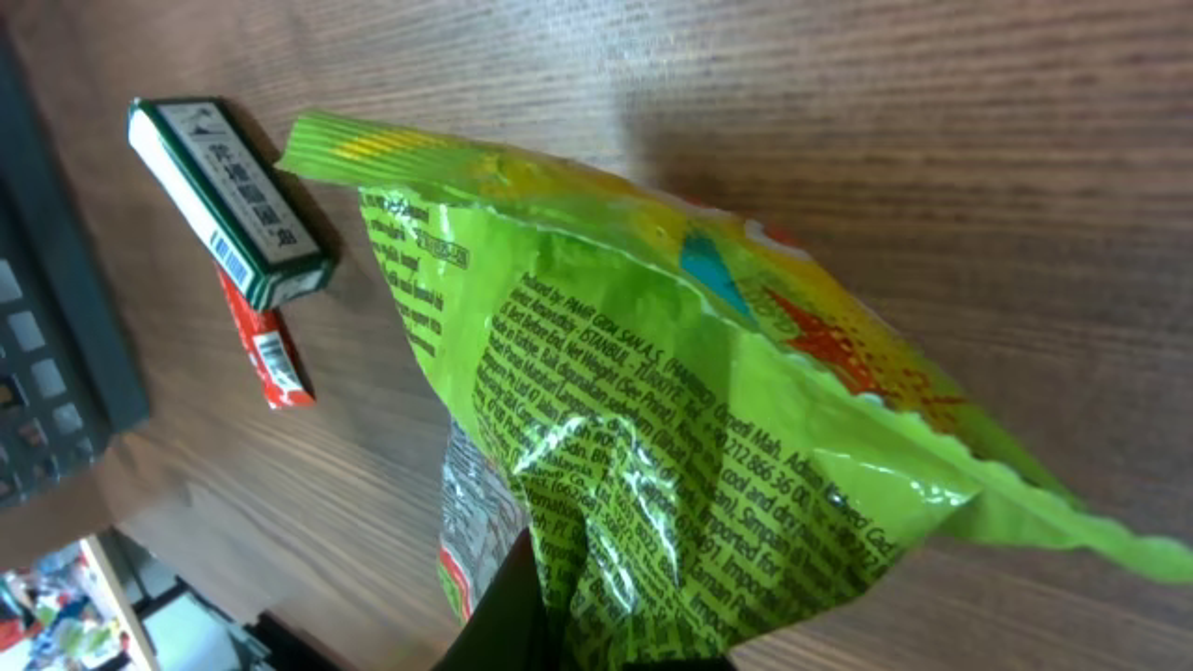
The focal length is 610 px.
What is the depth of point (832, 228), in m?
0.137
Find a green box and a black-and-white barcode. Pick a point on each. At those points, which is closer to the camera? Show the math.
Green box: pixel (209, 168), depth ≈ 24.0 cm
Black-and-white barcode: pixel (271, 347), depth ≈ 30.2 cm
Depths: 24.0 < 30.2
Closer: green box
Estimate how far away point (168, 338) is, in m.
0.405
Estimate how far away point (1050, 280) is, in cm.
11.7
